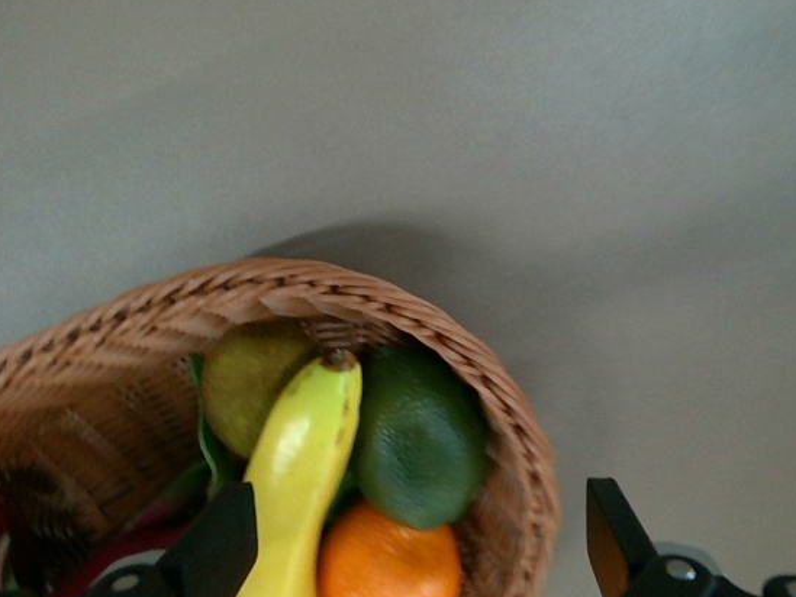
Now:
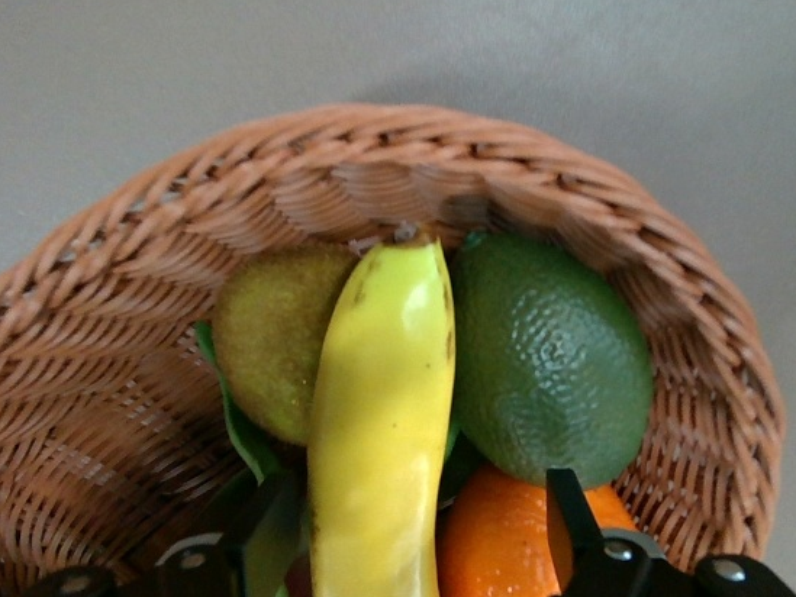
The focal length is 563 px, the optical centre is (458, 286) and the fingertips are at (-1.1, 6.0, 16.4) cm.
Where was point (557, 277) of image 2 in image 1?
[426, 391]
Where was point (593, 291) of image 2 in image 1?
[449, 404]
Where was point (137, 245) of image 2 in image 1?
[169, 315]
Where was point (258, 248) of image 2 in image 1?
[245, 321]
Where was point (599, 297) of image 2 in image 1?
[452, 409]
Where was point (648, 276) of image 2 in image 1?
[484, 403]
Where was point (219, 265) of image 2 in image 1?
[218, 326]
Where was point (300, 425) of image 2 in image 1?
[245, 445]
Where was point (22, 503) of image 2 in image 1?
[37, 449]
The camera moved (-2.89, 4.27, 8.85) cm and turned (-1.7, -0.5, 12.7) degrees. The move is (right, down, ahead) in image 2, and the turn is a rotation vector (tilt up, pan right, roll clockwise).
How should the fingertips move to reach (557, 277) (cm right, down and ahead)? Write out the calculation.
In image 1: (426, 391)
Lens distortion: small
Without the rotation = (426, 391) rotated by (1.7, 0.5, -12.7) degrees = (453, 378)
Shift in x = 453 - 557 = -104 px
Pixels from centre = 453 - 458 = -5 px
Depth = (focal length × move right - pixels from centre × move ahead) / shift = (563 × (-2.89) - (-5) × 8.85) / (-104) = (-1627.07 - (-44.25)) / (-104) = -1582.82 / (-104) = 15.2 cm
Right of the camera = (x - centre x) × depth / focal length = (557 - 458) × 15.2 / 563 = 2.7 cm
Down from the camera = (y - centre y) × depth / focal length = (277 - 286) × 15.2 / 563 = -0.2 cm
From the fingertips = (right, down, depth) - fingertips = (2.7, -0.2, 15.2) - (-1.1, 6.0, 16.4) = (3.8, -6.2, -1.2) cm
Between the fingers? no
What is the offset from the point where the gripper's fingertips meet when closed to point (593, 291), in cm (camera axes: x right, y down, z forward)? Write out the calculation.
In image 1: (449, 404)
Lens distortion: small
Without the rotation = (449, 404) rotated by (1.7, 0.5, -12.7) degrees = (478, 385)
Shift in x = 478 - 593 = -115 px
Pixels from centre = 478 - 458 = 20 px
Depth = (focal length × move right - pixels from centre × move ahead) / shift = (563 × (-2.89) - 20 × 8.85) / (-115) = (-1627.07 - 177) / (-115) = -1804.07 / (-115) = 15.7 cm
Right of the camera = (x - centre x) × depth / focal length = (593 - 458) × 15.7 / 563 = 3.8 cm
Down from the camera = (y - centre y) × depth / focal length = (291 - 286) × 15.7 / 563 = 0.1 cm
From the fingertips = (right, down, depth) - fingertips = (3.8, 0.1, 15.7) - (-1.1, 6.0, 16.4) = (4.9, -5.9, -0.7) cm
Between the fingers? no
